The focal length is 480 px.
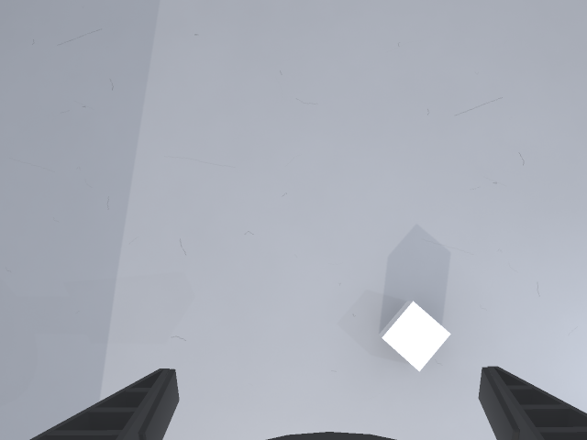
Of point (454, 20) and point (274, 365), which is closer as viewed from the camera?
point (274, 365)

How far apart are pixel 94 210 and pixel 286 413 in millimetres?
166

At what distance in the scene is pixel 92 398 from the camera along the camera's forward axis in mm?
279

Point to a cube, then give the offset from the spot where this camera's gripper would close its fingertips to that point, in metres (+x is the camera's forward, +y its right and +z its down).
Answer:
(415, 335), offset (0.097, 0.052, 0.010)

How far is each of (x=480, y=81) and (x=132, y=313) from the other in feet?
0.823

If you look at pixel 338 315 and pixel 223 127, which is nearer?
pixel 338 315

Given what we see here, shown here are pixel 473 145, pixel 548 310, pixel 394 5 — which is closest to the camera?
pixel 548 310

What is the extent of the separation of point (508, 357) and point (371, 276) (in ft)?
0.289

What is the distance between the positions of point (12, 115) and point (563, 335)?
358mm

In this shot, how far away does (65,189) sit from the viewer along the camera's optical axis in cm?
30.3

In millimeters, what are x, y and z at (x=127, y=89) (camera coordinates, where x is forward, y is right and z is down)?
(310, -104, -83)

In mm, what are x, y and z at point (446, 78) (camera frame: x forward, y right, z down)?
(288, 94, -88)

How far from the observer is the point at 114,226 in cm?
29.5

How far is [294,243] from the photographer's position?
0.281 metres

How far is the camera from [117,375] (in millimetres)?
280

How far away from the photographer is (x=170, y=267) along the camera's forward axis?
0.942ft

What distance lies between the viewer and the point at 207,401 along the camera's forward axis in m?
0.271

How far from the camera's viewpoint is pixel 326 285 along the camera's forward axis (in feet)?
0.902
